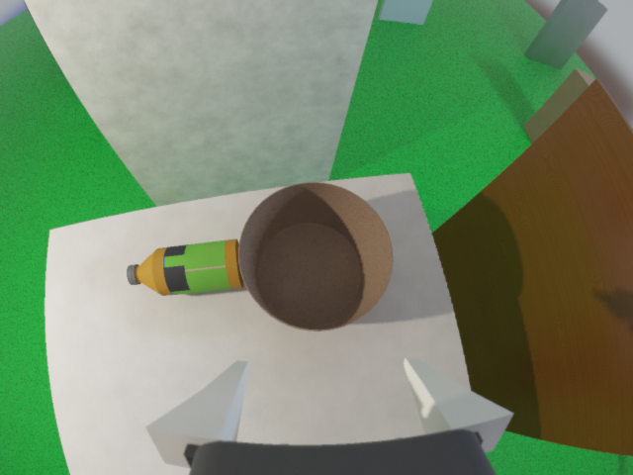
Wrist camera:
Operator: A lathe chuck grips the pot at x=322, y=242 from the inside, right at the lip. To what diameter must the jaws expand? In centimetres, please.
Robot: 18.6 cm.
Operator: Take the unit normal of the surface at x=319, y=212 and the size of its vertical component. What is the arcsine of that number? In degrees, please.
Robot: 13°.
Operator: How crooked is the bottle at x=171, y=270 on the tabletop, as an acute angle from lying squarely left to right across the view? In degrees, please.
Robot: 9°.
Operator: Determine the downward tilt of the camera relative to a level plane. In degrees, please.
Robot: 69°.
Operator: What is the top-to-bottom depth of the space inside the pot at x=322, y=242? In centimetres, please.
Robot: 9.8 cm.
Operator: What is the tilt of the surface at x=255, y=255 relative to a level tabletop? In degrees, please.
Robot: 75°.
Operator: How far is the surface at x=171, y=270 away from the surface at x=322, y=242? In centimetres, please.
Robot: 22.8 cm.
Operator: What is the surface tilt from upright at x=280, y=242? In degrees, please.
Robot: 90°.
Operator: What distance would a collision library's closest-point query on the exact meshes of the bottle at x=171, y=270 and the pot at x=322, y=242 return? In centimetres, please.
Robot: 0.8 cm.
